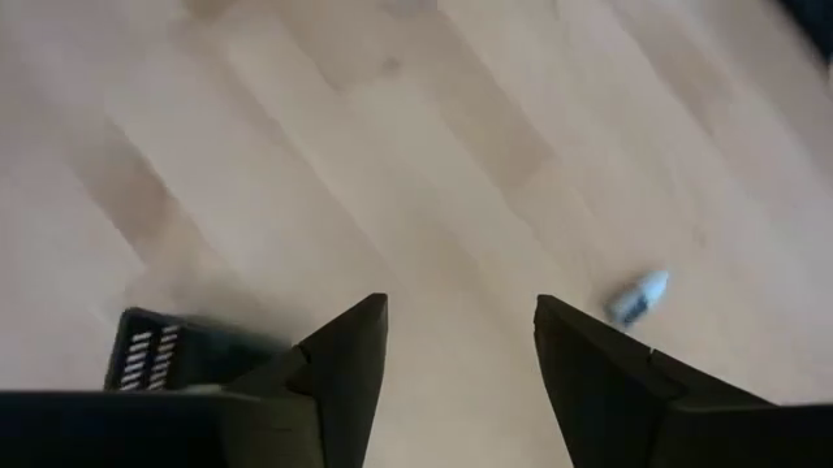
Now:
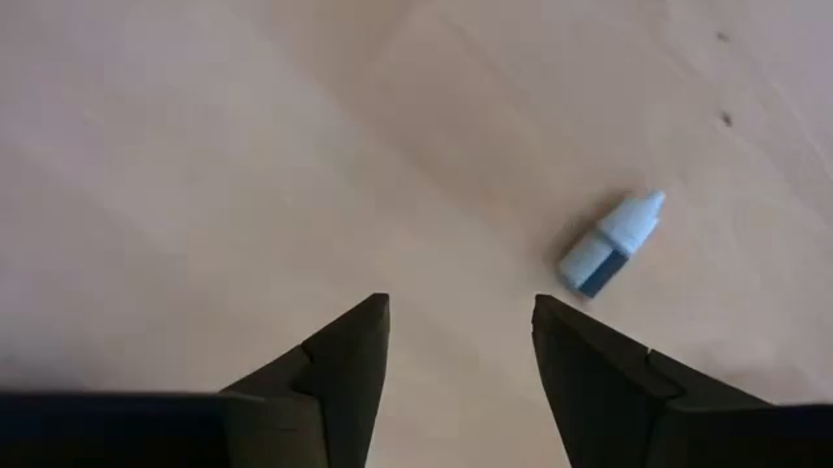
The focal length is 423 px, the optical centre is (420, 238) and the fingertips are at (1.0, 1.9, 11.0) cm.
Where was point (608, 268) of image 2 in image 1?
[636, 312]
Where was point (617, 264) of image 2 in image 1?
[640, 310]
